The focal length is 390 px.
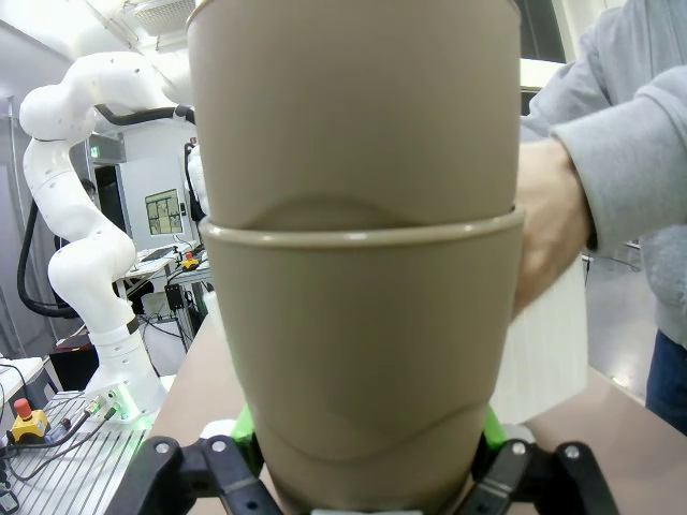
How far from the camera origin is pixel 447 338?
69 mm

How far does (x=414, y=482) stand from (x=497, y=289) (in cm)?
5.0

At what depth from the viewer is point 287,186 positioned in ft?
0.21

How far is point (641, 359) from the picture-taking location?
1.55 metres

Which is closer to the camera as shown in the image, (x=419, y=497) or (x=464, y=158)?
(x=464, y=158)

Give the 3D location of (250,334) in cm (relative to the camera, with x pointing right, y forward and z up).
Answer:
(-1.7, 7.5, -1.3)

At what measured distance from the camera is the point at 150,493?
7.3 cm

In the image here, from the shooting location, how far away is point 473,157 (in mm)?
61

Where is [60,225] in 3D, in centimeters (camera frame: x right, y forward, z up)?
(-57.9, 68.1, 8.9)

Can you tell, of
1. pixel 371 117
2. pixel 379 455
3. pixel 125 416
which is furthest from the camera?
pixel 125 416

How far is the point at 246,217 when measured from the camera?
0.07 m

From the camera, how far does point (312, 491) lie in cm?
8.8

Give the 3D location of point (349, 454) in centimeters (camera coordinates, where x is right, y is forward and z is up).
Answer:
(0.3, 7.9, -4.1)

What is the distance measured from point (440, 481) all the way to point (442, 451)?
0.01 meters

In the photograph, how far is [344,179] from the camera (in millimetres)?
61

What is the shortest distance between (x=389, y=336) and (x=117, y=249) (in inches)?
32.73

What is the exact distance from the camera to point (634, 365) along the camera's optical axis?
1.54m

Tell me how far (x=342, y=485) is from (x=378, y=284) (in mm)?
53

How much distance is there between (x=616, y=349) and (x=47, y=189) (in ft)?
8.09

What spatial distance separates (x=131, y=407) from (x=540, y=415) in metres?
0.78

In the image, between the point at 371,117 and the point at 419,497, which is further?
the point at 419,497

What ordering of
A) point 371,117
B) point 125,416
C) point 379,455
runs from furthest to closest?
1. point 125,416
2. point 379,455
3. point 371,117

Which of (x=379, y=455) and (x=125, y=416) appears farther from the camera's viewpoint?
(x=125, y=416)
